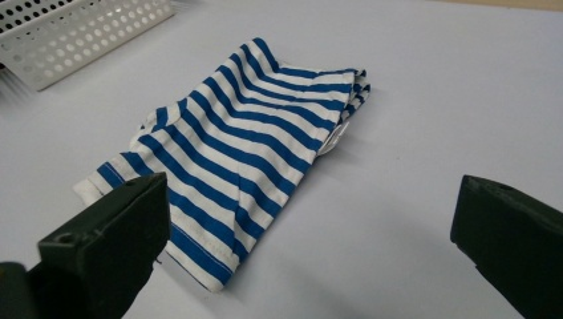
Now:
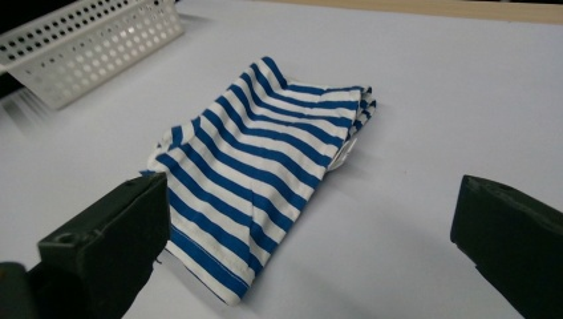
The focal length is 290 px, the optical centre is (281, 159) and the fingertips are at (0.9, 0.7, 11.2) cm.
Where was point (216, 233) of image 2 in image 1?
[200, 217]
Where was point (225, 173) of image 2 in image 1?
[211, 156]
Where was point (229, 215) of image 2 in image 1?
[213, 200]
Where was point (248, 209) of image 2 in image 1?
[235, 193]
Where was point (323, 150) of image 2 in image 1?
[314, 134]
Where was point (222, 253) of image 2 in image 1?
[205, 238]
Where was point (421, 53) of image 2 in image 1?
[418, 38]
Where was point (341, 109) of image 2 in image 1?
[334, 92]
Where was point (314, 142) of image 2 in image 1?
[304, 126]
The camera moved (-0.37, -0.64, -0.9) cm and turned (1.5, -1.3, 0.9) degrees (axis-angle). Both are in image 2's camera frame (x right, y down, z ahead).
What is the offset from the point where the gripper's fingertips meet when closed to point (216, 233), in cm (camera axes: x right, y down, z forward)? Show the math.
Same point in image 1: (200, 217)
Lens distortion: small
Without the rotation = (200, 217) rotated by (-1.5, 1.3, -0.9) degrees = (208, 226)
Shift in x = 208 - 216 = -8 px, too small to triangulate
Estimated depth ≈ 19.0 cm
Right of the camera = (x - centre x) · depth / focal length = (216 - 281) · 19.0 / 290 = -4.3 cm
Down from the camera = (y - centre y) · depth / focal length = (233 - 159) · 19.0 / 290 = 4.8 cm
From the fingertips = (right, down, depth) - fingertips = (-4.3, 4.8, 19.0) - (0.9, 0.7, 11.2) = (-5.2, 4.1, 7.8) cm
If I closed now, would that point be between the fingertips? no
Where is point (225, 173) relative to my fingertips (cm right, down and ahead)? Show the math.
Same point in image 1: (211, 156)
Lens distortion: small
Without the rotation = (211, 156) rotated by (-1.5, 1.3, -0.9) degrees = (218, 165)
Shift in y = 165 - 173 = -8 px, too small to triangulate
Estimated depth ≈ 23.3 cm
Right of the camera = (x - centre x) · depth / focal length = (225 - 281) · 23.3 / 290 = -4.5 cm
Down from the camera = (y - centre y) · depth / focal length = (173 - 159) · 23.3 / 290 = 1.1 cm
From the fingertips = (right, down, depth) - fingertips = (-4.5, 1.1, 23.3) - (0.9, 0.7, 11.2) = (-5.4, 0.4, 12.1) cm
If I closed now, would that point be between the fingertips? no
